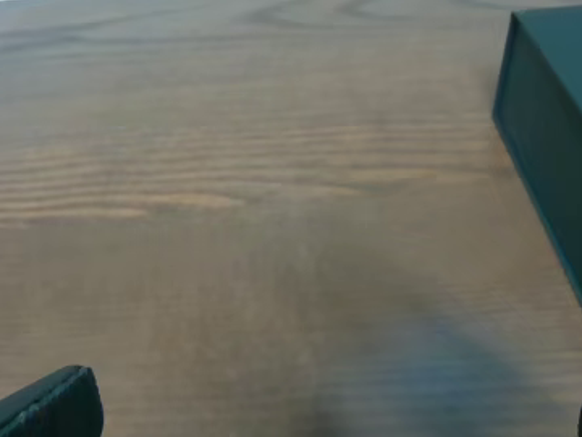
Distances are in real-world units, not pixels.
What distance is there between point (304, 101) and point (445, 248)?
0.568ft

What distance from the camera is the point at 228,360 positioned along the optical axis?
0.266 m

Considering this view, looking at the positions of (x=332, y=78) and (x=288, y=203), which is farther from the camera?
(x=332, y=78)

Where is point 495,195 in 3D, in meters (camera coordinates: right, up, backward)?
(0.128, 0.015, -0.319)

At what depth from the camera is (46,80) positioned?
0.470m

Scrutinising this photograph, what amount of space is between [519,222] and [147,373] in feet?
0.729

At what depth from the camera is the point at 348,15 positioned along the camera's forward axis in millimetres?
494

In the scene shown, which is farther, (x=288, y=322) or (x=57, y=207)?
(x=57, y=207)

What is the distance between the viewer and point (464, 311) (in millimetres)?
267

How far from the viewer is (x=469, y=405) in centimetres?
23.5

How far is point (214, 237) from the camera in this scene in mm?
323

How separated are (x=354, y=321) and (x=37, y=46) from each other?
423mm

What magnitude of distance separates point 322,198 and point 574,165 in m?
0.148

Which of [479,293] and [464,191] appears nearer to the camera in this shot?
[479,293]

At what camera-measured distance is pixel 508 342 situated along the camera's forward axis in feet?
0.829

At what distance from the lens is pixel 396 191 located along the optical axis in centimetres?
33.1

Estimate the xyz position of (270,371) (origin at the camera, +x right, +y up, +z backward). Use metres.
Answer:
(-0.009, -0.075, -0.259)

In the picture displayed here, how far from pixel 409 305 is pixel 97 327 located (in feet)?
0.545

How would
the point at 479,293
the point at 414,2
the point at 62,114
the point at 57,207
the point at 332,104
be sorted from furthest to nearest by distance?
1. the point at 414,2
2. the point at 62,114
3. the point at 332,104
4. the point at 57,207
5. the point at 479,293

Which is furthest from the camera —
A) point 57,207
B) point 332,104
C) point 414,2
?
point 414,2

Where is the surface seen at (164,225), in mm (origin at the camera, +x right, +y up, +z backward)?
(-78, -4, -335)

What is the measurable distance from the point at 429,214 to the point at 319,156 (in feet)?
0.294

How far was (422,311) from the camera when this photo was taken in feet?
0.887
